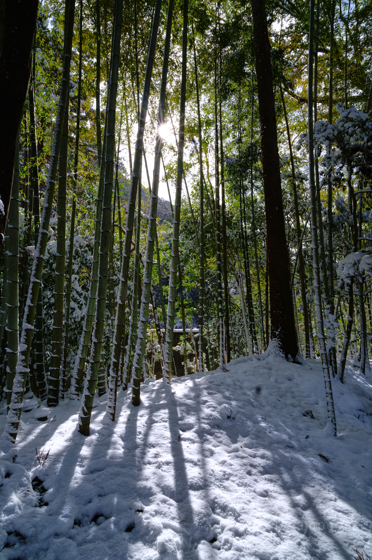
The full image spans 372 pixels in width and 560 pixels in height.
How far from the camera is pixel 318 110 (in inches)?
229

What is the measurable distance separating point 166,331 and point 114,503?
5.32 feet

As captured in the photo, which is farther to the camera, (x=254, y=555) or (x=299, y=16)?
(x=299, y=16)

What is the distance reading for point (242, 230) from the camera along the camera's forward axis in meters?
4.97

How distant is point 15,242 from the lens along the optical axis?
1.61 metres

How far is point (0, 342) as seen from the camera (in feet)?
7.13

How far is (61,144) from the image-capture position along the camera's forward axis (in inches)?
75.7

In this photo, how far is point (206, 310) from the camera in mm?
6719

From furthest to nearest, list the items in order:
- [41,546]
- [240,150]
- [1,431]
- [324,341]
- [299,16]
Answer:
[240,150] > [299,16] > [324,341] > [1,431] > [41,546]

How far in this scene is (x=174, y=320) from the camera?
249cm

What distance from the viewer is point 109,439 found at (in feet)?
5.18

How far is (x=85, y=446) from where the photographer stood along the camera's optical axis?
4.84 ft

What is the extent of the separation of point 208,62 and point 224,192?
2.14 metres

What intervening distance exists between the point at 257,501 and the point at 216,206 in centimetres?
342

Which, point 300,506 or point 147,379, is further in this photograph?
point 147,379

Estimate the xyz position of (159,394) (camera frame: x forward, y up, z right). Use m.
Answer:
(2.38, -1.00, -0.23)

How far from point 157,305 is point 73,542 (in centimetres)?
1182

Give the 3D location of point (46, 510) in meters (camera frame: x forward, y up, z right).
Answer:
(1.06, -0.90, -0.54)

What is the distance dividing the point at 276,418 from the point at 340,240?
316cm

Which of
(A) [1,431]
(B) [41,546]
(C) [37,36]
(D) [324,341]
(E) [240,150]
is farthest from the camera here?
(E) [240,150]

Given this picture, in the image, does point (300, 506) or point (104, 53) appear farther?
point (104, 53)

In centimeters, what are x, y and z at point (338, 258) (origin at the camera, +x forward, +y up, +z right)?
(609, 48, 343)

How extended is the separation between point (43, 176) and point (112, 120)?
6.09 feet
